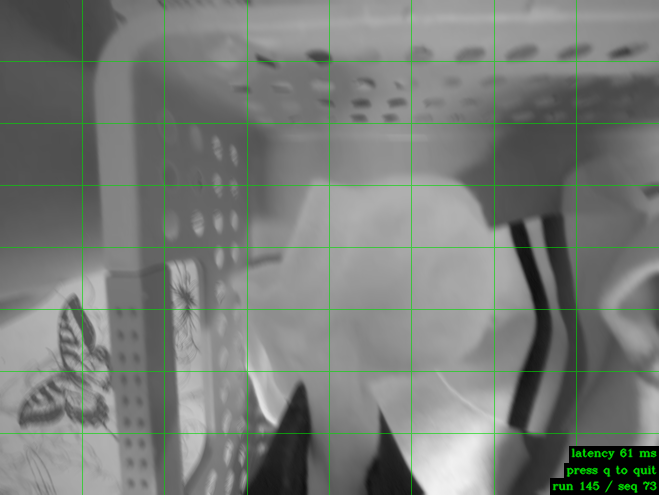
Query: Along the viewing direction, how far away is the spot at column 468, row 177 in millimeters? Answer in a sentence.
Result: I'd say 147 mm.
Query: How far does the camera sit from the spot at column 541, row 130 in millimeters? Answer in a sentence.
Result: I'd estimate 137 mm.
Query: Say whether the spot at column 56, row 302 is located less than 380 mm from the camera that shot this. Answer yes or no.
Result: yes
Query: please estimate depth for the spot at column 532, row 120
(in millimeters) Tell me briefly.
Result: About 126 mm from the camera.
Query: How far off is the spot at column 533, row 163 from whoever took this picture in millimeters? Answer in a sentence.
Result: I'd estimate 145 mm.
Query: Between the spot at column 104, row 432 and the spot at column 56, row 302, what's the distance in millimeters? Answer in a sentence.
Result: That's roughly 82 mm.
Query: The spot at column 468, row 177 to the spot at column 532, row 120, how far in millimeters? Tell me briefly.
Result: Estimated: 35 mm.
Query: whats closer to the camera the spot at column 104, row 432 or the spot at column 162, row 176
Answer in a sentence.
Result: It's the spot at column 162, row 176.
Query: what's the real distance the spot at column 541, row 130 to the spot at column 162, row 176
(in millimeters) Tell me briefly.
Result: Estimated: 172 mm.
